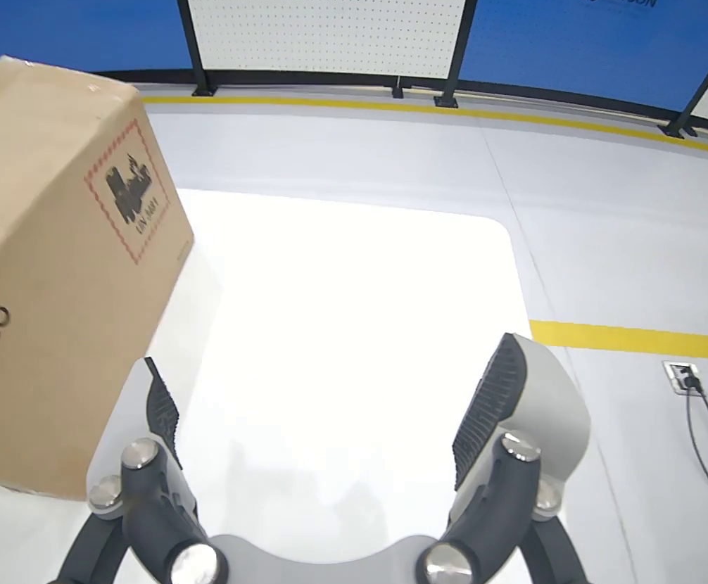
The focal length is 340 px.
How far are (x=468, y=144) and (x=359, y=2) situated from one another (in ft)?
3.319

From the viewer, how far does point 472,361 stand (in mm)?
320

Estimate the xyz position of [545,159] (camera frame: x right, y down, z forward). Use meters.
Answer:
(1.011, -0.694, 1.879)

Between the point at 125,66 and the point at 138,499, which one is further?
the point at 125,66

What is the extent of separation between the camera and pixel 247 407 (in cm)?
27.5

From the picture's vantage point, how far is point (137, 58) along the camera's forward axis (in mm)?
2106

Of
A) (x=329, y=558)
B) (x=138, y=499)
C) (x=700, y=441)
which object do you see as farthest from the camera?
(x=700, y=441)

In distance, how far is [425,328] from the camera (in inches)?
13.37

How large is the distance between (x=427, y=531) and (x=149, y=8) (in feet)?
9.110

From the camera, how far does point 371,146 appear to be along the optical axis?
1869 mm

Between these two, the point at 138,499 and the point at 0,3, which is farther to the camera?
the point at 0,3

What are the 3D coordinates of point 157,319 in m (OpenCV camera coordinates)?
(-0.190, 0.029, 0.311)

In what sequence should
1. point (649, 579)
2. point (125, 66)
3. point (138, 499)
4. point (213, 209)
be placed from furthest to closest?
point (125, 66)
point (649, 579)
point (213, 209)
point (138, 499)

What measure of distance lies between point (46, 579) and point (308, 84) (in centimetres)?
256.1

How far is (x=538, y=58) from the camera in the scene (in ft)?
6.862

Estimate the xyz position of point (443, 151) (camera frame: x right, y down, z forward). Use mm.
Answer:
(460, -725, 1868)

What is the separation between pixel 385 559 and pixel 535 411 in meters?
0.049

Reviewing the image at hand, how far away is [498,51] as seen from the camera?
208.4 centimetres

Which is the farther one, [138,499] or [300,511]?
[300,511]

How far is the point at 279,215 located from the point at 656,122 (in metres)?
2.941

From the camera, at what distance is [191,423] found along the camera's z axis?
264 mm

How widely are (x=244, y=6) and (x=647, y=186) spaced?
2.404 metres

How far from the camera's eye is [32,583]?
0.186 meters
